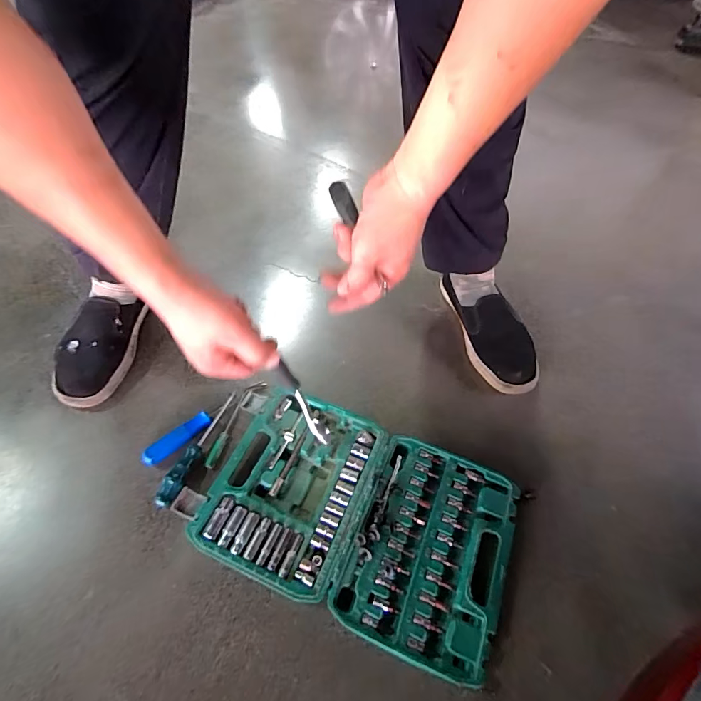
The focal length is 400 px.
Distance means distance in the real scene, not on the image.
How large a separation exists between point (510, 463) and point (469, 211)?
399mm

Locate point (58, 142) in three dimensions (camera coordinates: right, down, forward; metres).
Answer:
(-0.210, -0.149, 0.291)

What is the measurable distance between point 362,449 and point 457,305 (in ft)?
1.05

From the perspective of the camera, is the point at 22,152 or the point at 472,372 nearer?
the point at 22,152

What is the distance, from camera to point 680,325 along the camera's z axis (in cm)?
99.5

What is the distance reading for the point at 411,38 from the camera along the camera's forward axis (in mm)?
505

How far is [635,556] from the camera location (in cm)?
53.5

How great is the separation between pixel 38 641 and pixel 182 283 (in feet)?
1.50

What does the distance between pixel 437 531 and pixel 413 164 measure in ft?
1.45

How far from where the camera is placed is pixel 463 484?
0.56 meters

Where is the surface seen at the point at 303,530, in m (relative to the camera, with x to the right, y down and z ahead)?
(-0.061, 0.233, 0.517)

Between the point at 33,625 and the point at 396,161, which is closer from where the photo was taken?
the point at 396,161

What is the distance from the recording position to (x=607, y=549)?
1.756ft

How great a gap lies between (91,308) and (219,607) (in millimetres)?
491

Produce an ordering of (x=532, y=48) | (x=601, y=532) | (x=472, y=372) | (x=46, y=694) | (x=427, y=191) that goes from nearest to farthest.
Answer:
(x=532, y=48)
(x=427, y=191)
(x=46, y=694)
(x=601, y=532)
(x=472, y=372)

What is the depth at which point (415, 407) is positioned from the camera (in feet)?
2.18

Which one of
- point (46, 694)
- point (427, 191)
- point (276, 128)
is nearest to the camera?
point (427, 191)

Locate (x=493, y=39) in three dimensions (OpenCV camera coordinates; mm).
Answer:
(98, -211, 274)

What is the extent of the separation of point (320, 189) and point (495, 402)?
239.8cm

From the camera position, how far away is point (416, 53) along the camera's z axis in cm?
50.9

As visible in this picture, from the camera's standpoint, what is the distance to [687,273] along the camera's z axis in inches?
45.14

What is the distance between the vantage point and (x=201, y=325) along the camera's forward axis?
377 mm

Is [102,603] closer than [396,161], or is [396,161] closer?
[396,161]
